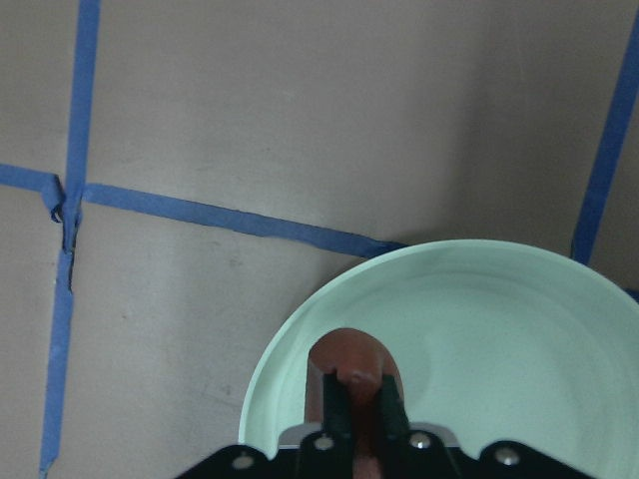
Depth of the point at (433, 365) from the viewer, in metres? 0.219 metres
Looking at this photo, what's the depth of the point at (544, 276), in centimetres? 19.8 centimetres
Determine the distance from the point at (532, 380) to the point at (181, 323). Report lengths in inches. 6.7 inches
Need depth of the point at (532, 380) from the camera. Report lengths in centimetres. 21.7 centimetres
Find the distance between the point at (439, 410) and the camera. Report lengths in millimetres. 223 millimetres
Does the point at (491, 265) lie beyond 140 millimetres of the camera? Yes
